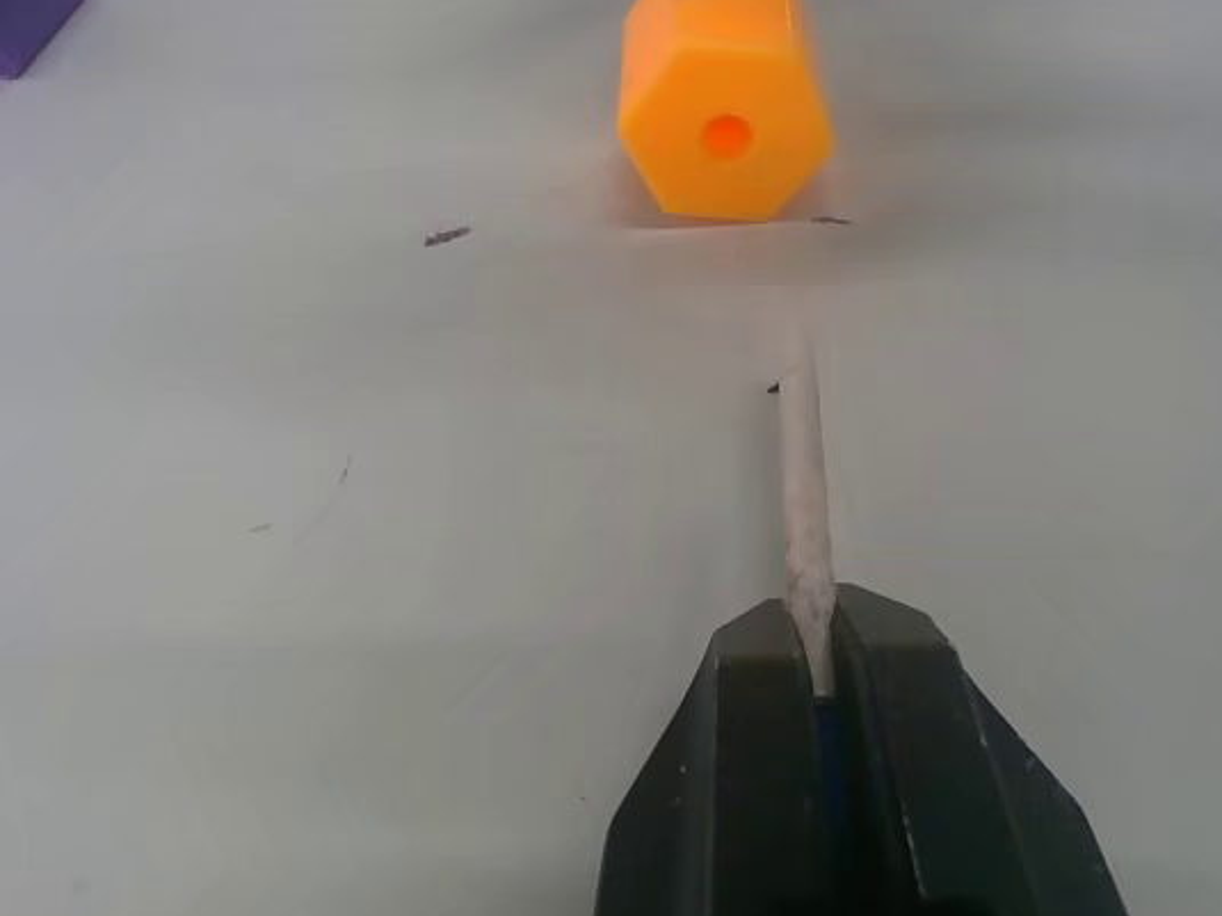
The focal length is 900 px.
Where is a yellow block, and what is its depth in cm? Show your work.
Position in the image: (722, 113)
Edge pixels: (620, 107), (825, 107)
Apparent size = 825 − 620 = 205 px
True size ≈ 2.9 cm
Depth = focal length × true size ÷ apparent size = 900 × 2.9 ÷ 205 = 12.7 cm
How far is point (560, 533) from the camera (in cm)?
11.4
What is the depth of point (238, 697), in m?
0.105
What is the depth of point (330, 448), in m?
0.123
